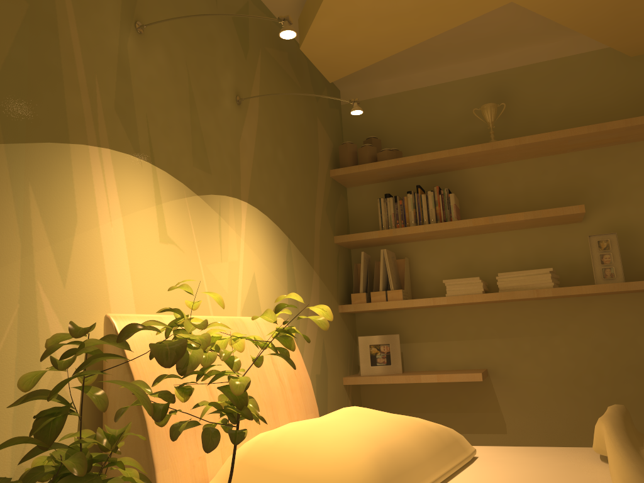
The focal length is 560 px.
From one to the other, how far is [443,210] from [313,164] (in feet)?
2.51

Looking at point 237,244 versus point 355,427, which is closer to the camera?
point 355,427

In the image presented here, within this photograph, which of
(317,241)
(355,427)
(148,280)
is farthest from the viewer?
(317,241)

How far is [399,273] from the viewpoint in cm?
332

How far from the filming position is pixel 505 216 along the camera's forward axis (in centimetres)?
290

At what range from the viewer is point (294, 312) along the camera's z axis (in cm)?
259

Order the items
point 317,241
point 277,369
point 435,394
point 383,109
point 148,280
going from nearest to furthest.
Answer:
point 148,280 → point 277,369 → point 317,241 → point 435,394 → point 383,109

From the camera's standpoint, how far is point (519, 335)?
3079 mm

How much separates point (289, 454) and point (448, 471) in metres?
0.48

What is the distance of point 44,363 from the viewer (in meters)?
1.28

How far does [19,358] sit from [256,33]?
1854mm

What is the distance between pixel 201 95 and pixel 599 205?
2198 millimetres

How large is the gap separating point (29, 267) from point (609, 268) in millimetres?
2615

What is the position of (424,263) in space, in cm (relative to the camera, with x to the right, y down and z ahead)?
(61, 13, 332)

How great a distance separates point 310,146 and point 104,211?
1.68 meters

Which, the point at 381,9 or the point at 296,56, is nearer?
the point at 381,9

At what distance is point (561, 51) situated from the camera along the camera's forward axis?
3200 millimetres

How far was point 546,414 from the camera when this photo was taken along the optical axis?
117 inches

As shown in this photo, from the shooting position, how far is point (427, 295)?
3.29m

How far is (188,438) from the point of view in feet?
4.75

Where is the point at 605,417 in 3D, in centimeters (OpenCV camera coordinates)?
(85, 53, 168)

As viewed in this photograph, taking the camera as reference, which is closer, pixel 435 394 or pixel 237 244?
pixel 237 244

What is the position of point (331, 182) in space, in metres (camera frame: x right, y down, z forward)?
(0.05, -0.35, 3.30)
